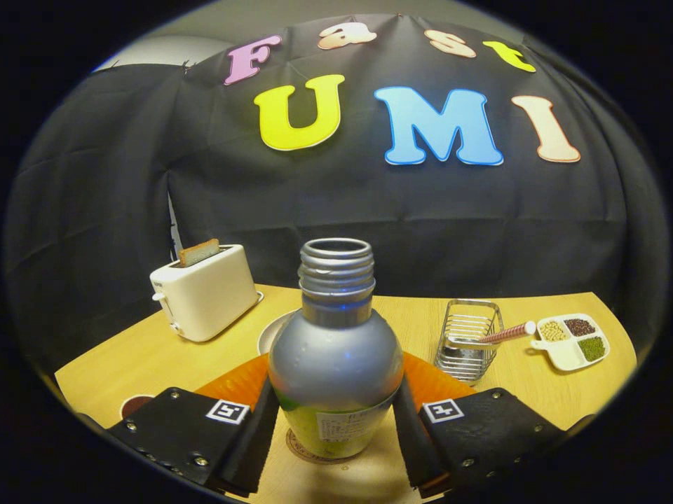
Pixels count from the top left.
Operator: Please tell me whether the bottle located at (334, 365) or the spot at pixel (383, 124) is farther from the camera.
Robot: The spot at pixel (383, 124)
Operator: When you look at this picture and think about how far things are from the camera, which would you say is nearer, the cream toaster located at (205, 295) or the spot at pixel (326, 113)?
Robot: The cream toaster located at (205, 295)
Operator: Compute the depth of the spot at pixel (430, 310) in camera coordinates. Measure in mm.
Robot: About 369 mm
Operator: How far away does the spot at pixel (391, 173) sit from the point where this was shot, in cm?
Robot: About 54.1 cm
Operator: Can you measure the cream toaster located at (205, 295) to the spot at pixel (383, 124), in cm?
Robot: About 62.2 cm
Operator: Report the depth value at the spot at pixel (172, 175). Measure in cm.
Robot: About 80.2 cm
